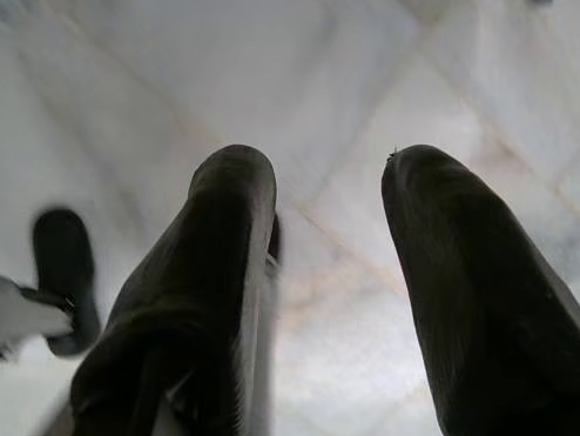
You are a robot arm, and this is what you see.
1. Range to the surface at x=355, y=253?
24.3 inches
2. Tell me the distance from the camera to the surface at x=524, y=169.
23.7 inches
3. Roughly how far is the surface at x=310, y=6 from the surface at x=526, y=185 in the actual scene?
14.3 inches
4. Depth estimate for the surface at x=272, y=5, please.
22.9 inches
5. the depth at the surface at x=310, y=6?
22.9 inches
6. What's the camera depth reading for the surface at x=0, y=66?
23.3 inches
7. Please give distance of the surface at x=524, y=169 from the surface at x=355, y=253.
9.8 inches
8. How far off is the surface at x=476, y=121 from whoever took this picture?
23.4 inches
